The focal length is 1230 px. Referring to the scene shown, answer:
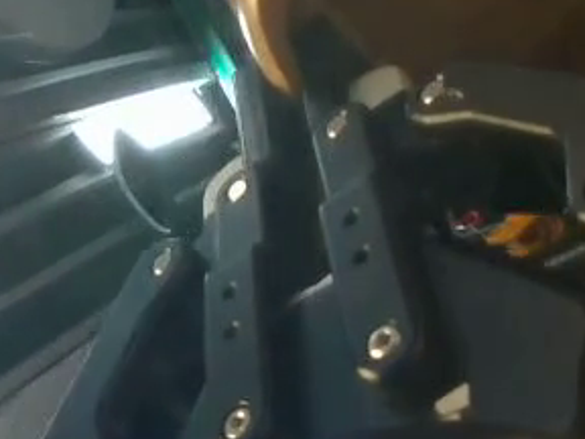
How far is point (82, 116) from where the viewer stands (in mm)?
3645

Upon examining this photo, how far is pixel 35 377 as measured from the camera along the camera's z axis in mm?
2857

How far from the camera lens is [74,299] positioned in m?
3.225

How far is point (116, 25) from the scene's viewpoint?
4295 millimetres

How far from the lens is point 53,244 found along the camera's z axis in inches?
128.76

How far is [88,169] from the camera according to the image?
11.945 ft

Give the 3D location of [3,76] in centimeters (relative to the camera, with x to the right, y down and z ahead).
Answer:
(-83.7, -41.7, 352.7)

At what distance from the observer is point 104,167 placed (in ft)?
12.190

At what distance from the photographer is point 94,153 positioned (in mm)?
3693

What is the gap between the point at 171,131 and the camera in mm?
4196
